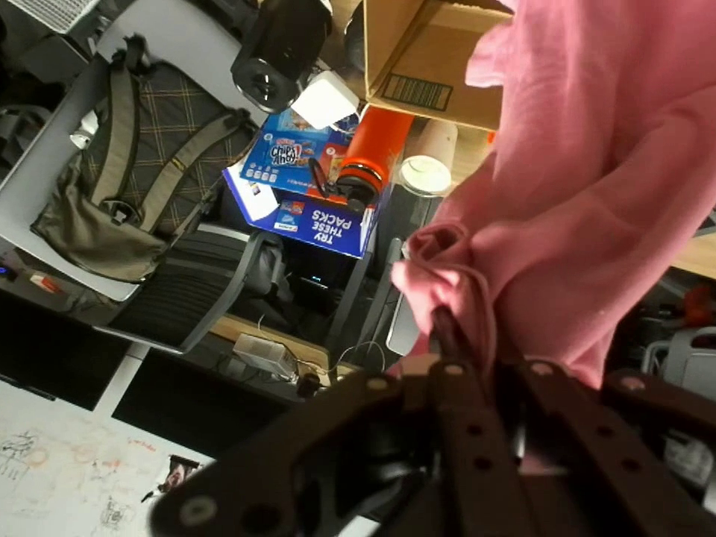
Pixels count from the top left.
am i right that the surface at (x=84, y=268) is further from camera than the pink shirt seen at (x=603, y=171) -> Yep.
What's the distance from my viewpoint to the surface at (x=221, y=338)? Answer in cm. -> 277.0
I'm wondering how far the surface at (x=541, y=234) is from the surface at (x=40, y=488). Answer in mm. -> 3252
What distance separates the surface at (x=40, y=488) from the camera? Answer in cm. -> 274.3
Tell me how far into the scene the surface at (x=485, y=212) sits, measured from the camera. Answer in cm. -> 17.3
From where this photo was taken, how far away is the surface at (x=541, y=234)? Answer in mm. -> 157
